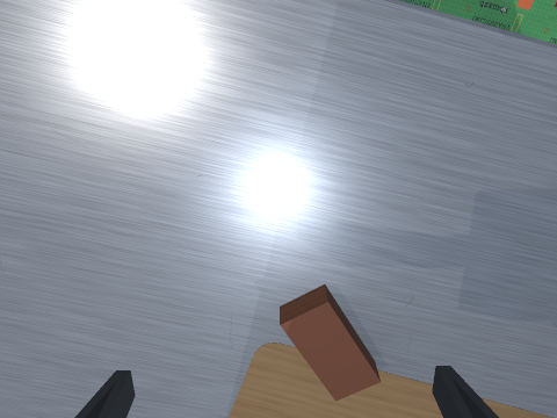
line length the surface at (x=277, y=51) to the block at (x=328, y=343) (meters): 0.15
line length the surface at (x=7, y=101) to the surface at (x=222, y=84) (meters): 0.10
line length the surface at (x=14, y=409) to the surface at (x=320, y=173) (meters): 0.25
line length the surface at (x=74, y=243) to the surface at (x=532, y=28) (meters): 1.10
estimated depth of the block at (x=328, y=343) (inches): 9
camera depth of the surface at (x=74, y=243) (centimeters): 23
